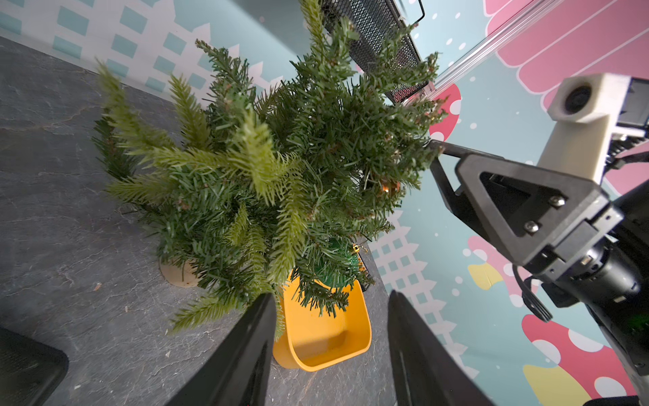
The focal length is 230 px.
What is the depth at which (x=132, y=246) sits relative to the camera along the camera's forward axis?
0.301 m

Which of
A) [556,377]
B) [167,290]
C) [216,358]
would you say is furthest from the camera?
[556,377]

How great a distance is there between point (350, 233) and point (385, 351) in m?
0.540

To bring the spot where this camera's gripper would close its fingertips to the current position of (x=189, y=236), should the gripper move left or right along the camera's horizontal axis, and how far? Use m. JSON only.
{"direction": "left", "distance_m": 0.096}

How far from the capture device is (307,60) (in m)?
0.161

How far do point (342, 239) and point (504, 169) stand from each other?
0.499ft

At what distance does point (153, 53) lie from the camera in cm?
41.3

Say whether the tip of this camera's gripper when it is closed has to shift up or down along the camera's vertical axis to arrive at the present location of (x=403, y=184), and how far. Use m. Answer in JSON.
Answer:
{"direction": "up", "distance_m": 0.059}

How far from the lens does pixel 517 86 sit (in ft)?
2.178

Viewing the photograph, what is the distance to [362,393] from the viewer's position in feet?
1.618

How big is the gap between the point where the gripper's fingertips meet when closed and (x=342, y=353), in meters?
0.425

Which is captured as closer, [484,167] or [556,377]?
[484,167]

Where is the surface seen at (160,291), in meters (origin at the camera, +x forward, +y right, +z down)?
(0.303, -0.223, 0.118)

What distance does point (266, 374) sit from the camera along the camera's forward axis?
91mm

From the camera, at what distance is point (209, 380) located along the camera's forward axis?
61 mm

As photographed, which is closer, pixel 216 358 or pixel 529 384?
pixel 216 358

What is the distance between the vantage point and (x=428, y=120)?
148 mm

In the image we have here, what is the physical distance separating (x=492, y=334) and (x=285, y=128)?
794mm

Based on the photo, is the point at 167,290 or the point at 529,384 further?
the point at 529,384

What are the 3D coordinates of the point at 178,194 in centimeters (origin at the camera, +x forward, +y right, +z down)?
(14.4, -9.4, -0.2)

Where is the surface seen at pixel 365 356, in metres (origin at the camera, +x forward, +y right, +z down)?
(0.556, 0.093, 0.366)

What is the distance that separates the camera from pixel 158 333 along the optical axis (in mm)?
282

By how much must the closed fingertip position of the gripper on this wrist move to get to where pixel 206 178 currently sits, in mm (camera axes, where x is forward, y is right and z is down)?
(54, -80, -62)

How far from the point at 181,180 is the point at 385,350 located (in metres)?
0.688

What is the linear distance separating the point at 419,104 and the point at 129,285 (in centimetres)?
37.1

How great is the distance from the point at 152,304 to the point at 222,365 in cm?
31.1

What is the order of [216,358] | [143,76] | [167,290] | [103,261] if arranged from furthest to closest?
[143,76] → [167,290] → [103,261] → [216,358]
